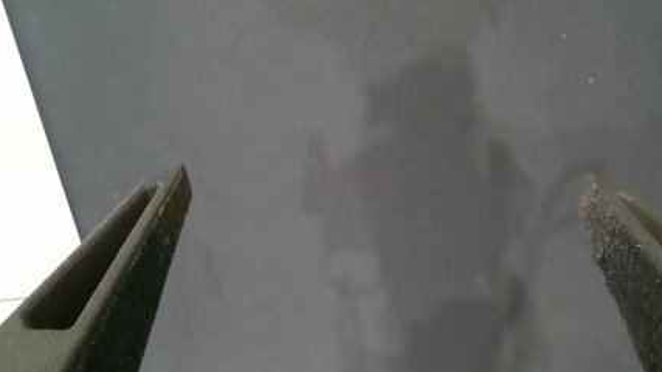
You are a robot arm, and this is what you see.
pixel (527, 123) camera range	281 mm
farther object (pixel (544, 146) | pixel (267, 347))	Pixel (267, 347)
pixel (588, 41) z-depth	266 mm
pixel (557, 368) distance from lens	312 mm
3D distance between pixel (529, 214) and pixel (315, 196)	128 mm
